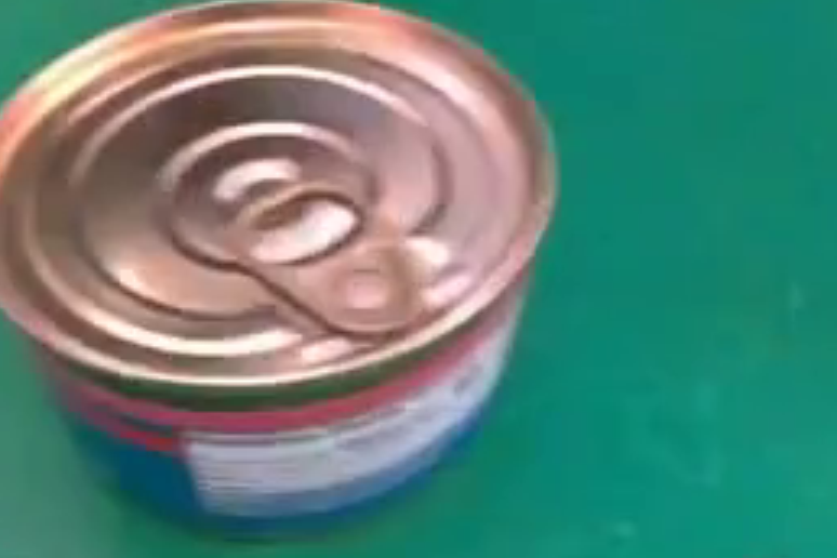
(1) In terms of actual physical length, which is longer, the tin @ [257, 202] or the pull-tab?
A: the tin B: the pull-tab
Solution: A
(2) Holding the camera still, in which sideways direction must the tin @ [257, 202] be moved to be centred in the image?
A: right B: left
Solution: A
